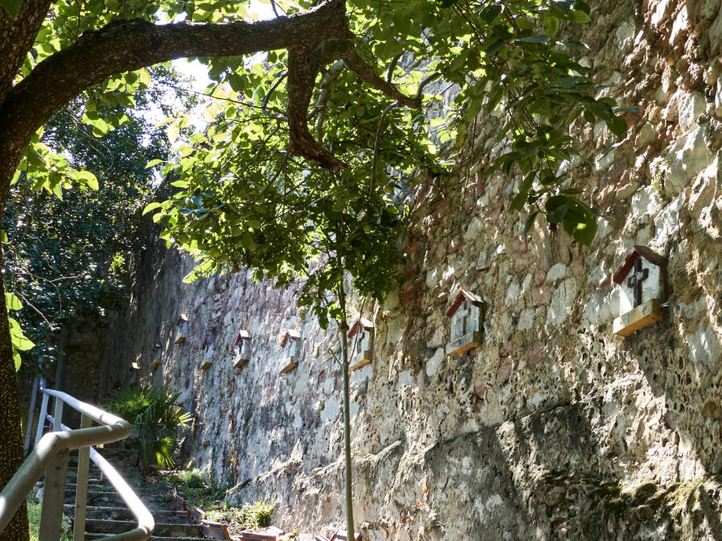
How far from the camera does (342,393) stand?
606 centimetres

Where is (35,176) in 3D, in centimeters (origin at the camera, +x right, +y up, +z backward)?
(-136, 38, -401)

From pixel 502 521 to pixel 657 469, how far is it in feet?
3.48

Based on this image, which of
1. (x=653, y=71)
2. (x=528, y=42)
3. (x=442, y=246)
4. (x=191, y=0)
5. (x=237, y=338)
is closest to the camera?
(x=528, y=42)

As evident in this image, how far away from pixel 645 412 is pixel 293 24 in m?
1.80

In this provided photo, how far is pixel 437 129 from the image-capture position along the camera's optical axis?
5.45 metres

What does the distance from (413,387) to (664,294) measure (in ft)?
7.68

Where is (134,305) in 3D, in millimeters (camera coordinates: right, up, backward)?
(-3158, -525, -13064)

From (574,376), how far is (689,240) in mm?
842

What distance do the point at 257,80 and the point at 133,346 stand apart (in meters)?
8.56

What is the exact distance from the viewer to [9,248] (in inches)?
368

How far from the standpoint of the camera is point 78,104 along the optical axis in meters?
8.83

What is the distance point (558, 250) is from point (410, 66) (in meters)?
2.41

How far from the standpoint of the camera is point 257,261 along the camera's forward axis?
5.56 m

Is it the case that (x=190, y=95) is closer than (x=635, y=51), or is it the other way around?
(x=635, y=51)

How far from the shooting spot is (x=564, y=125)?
3564 millimetres

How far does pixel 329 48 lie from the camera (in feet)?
11.7

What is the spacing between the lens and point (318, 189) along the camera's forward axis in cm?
569

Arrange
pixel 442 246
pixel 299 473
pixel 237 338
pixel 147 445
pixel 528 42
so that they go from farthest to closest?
1. pixel 147 445
2. pixel 237 338
3. pixel 299 473
4. pixel 442 246
5. pixel 528 42

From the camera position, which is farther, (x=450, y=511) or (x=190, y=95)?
(x=190, y=95)

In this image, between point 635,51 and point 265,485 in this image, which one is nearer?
point 635,51

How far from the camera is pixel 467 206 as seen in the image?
4.82m

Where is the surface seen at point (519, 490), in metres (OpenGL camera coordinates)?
(0.67, -0.93, -3.71)
